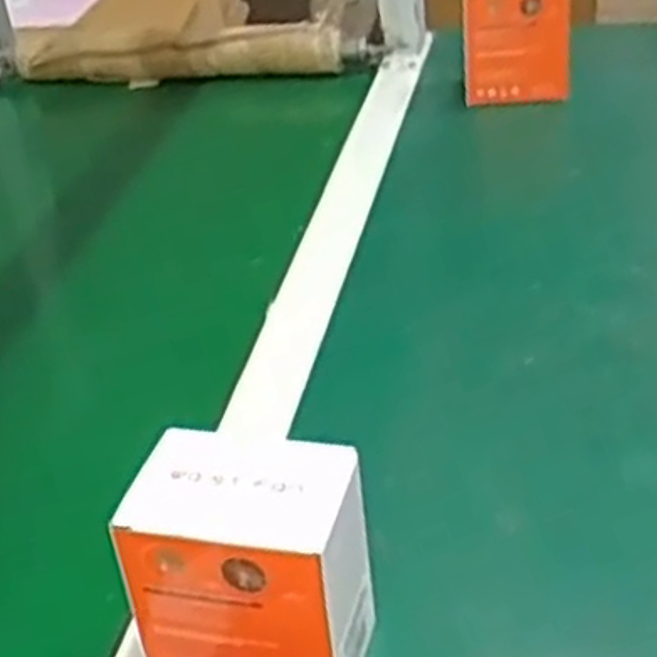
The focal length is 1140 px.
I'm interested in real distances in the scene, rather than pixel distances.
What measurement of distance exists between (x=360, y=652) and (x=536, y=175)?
0.52 metres

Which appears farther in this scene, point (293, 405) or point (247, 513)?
point (293, 405)

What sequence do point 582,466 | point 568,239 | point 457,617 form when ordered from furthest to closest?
point 568,239, point 582,466, point 457,617

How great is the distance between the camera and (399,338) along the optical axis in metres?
0.71

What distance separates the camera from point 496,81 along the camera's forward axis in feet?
3.29

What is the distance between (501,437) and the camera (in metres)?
0.63

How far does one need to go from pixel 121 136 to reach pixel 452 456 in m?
0.58

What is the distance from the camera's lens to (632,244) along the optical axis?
0.78 meters

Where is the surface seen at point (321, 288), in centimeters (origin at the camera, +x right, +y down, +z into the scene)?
(-0.5, -2.7, 77.2)

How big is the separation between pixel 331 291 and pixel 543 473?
222mm

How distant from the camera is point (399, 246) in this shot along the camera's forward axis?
0.81 m

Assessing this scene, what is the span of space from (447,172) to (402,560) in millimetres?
440

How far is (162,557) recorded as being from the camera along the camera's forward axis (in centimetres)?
44.5

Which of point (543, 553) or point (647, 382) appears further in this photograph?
point (647, 382)

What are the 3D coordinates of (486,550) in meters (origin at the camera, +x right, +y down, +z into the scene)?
(0.078, 0.109, 0.560)

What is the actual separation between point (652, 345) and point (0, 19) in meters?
0.82

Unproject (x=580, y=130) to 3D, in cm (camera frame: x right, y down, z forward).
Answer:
(21.1, -16.6, 96.8)

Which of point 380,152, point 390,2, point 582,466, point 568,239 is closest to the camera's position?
point 582,466

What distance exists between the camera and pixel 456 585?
21.29 inches

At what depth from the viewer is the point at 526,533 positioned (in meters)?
0.57

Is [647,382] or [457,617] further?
[647,382]

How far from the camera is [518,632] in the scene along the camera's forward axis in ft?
1.69

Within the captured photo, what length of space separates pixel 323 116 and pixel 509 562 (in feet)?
2.09
